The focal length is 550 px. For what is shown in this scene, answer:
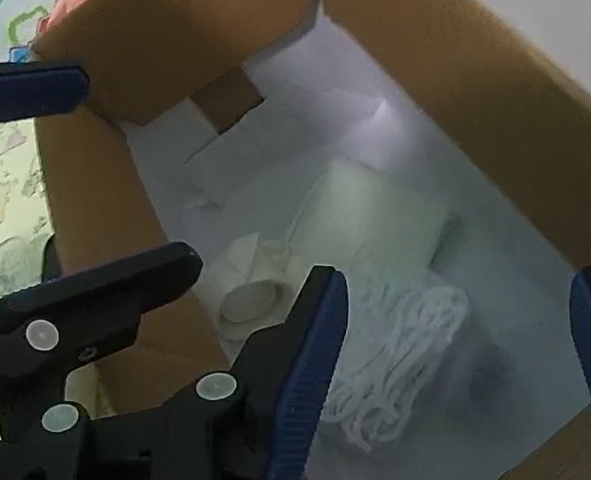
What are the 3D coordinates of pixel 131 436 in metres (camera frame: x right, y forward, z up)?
(-0.027, 0.078, -0.030)

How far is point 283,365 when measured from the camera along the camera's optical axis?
0.09m

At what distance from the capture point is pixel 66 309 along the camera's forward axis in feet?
0.38

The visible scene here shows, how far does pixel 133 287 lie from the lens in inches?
5.21

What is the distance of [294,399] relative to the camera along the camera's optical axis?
84 mm

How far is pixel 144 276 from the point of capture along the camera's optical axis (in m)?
0.13

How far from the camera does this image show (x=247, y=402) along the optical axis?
3.18 inches

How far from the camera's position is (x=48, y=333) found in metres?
0.10

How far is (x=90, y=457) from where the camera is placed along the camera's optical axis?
0.243ft

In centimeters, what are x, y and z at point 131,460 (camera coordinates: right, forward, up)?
(-2.6, 7.4, -3.3)

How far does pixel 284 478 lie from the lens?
0.245ft
